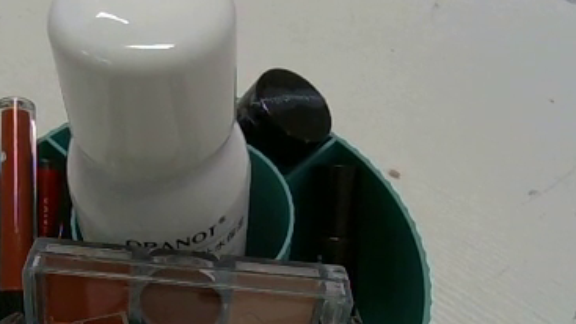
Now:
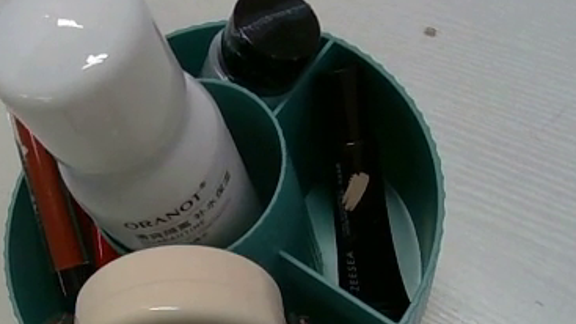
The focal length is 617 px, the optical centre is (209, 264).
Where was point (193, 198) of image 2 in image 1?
[208, 232]
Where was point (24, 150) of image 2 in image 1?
[2, 156]
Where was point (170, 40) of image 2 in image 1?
hidden
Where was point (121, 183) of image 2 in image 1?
[142, 191]
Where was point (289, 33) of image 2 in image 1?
[306, 116]
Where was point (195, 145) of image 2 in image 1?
[226, 175]
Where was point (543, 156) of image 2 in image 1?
[485, 306]
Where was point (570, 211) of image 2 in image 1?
out of view
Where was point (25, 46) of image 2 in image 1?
[102, 7]
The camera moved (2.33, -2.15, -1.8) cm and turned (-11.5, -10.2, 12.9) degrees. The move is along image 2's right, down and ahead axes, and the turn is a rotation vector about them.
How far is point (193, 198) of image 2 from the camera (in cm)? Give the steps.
Match in image 1: (208, 232)
Lens distortion: small
Without the rotation = (208, 232) rotated by (11.5, 10.2, -12.9) degrees = (298, 92)
Disparity in y = 92 - 198 = -106 px
Pixels from centre = 92 - 264 = -172 px
Depth = (focal length · move down - pixels from centre · move ahead) / disparity = (617 · (-2.15) - (-172) · (-1.8)) / (-106) = (-1326.55 - 309.6) / (-106) = -1636.15 / (-106) = 15.4 cm
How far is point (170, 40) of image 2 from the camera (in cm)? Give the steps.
Match in image 1: hidden, so can't triangulate
Depth by eye ≈ 23.2 cm
